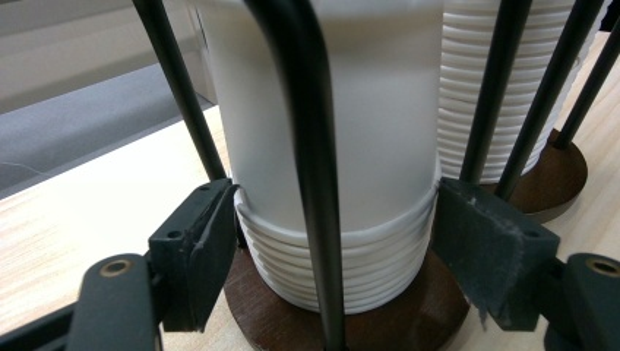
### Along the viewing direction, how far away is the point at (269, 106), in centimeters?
6.0 centimeters

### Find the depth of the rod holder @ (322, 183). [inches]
1.7 inches

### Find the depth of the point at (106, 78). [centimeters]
119.3 centimeters

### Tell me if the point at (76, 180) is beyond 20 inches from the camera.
no

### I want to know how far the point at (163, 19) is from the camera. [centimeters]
8.2 centimeters

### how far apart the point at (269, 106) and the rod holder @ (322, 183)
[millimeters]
24 millimeters

